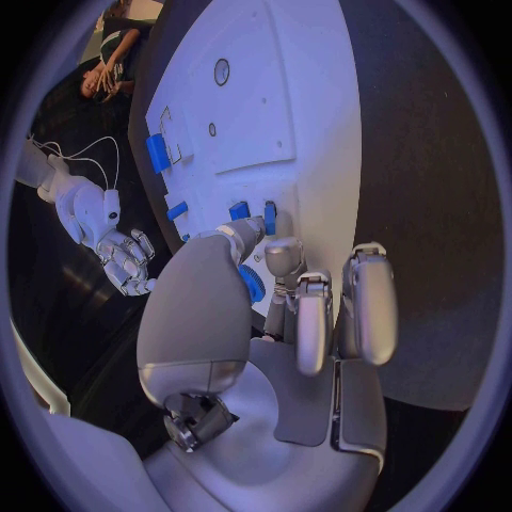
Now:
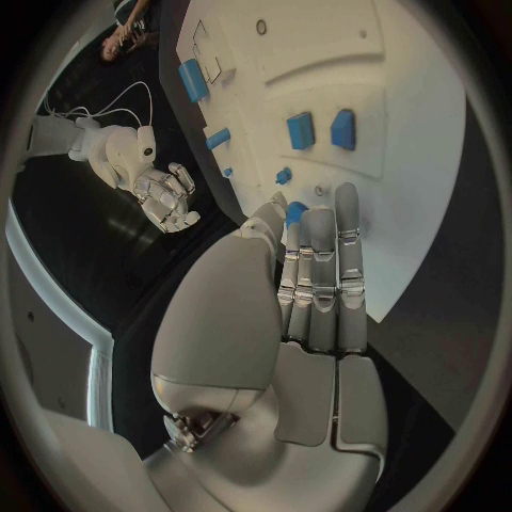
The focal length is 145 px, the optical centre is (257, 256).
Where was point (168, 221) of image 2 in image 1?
[128, 284]
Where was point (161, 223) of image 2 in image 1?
[122, 286]
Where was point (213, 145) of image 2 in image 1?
[174, 216]
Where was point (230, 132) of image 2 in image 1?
[188, 206]
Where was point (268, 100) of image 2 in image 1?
[217, 187]
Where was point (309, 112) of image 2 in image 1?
[246, 202]
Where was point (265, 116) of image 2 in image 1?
[215, 199]
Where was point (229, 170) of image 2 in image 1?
[187, 236]
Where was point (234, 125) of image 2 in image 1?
[191, 200]
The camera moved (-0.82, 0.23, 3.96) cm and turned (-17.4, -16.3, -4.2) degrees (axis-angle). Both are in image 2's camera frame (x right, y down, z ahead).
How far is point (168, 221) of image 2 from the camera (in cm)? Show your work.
Same point in image 1: (128, 284)
Lens distortion: too large to triangulate
Estimated depth ≈ 24.6 cm
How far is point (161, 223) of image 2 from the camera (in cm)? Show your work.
Same point in image 1: (122, 286)
Lens distortion: too large to triangulate
Estimated depth ≈ 24.4 cm
